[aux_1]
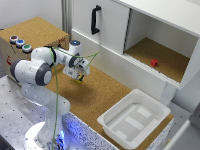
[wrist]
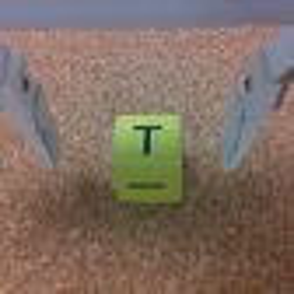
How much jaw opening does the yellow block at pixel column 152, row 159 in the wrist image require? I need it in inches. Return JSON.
{"value_in": 1.2}
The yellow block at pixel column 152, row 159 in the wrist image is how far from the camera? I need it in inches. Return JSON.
{"value_in": 6.8}
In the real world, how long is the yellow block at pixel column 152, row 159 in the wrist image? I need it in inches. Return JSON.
{"value_in": 1.7}
